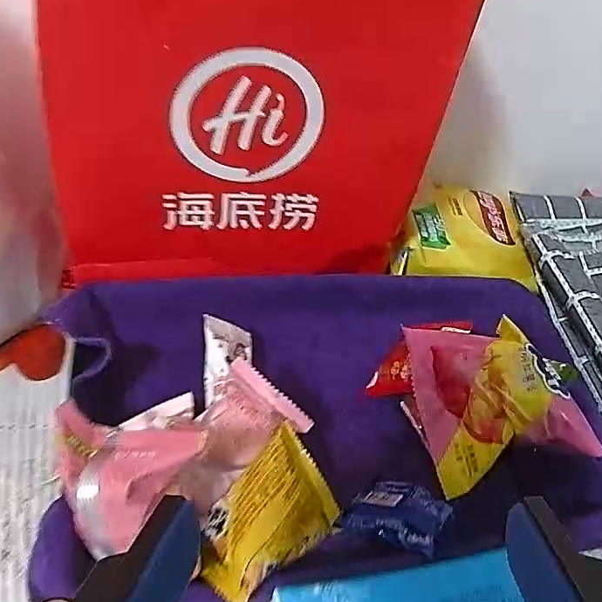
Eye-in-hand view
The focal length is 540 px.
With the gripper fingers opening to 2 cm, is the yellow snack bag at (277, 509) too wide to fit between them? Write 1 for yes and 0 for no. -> 1
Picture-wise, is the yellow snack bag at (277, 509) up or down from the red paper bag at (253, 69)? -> down
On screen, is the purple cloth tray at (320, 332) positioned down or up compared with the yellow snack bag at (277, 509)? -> up
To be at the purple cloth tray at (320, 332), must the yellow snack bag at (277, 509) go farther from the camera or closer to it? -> farther
